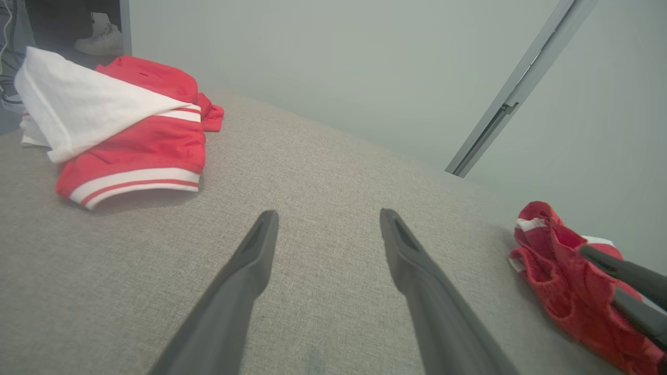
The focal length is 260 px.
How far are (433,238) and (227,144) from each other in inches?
9.81

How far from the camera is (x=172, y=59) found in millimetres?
651

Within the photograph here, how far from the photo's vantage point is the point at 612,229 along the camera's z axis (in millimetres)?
788

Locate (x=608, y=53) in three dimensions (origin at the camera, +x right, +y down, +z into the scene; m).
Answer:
(0.635, -0.334, 0.543)

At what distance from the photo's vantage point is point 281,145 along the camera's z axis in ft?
1.058

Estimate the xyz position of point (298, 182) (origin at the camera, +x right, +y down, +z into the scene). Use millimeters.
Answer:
(-37, -17, 271)

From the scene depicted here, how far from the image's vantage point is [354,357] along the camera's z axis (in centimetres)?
16.3

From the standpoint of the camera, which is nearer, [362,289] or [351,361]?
[351,361]

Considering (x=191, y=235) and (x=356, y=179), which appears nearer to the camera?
(x=191, y=235)

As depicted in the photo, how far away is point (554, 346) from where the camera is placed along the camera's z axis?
0.711 feet

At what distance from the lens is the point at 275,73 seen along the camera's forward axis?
64.9 cm

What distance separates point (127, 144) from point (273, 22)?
53.3cm

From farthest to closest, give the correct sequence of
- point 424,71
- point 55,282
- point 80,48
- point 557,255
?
point 80,48 → point 424,71 → point 557,255 → point 55,282

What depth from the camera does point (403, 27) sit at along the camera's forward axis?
1.859 feet

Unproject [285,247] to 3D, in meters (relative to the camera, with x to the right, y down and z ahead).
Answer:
(-0.038, 0.039, 0.204)

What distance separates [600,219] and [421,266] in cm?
108.6

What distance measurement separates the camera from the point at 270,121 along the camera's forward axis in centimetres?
37.5

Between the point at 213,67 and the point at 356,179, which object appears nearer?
the point at 356,179

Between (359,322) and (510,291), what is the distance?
0.568ft

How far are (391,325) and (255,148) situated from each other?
9.08 inches

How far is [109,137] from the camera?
193 mm

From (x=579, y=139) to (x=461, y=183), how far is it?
517 mm

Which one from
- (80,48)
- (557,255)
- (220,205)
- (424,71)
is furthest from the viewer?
(80,48)
